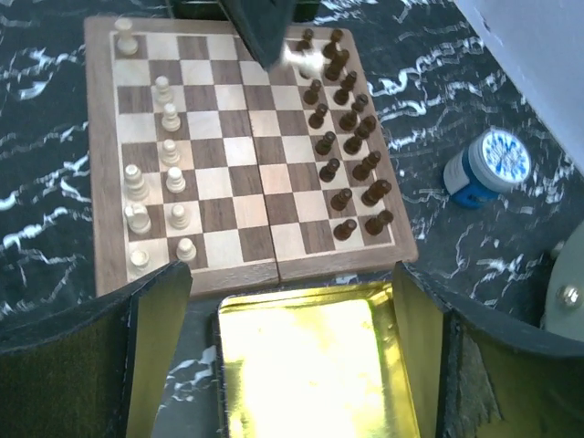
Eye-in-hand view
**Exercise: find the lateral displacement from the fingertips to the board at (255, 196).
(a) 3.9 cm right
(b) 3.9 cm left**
(b)

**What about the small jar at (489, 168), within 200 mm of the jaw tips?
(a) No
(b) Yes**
(a)

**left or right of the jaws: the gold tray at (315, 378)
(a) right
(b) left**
(a)

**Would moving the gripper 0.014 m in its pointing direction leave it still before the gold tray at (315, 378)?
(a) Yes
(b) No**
(a)

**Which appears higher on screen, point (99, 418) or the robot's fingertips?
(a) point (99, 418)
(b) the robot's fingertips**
(b)

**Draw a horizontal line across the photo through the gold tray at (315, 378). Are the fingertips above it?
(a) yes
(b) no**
(a)

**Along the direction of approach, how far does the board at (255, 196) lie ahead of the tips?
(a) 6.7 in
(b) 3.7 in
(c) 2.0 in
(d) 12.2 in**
(a)

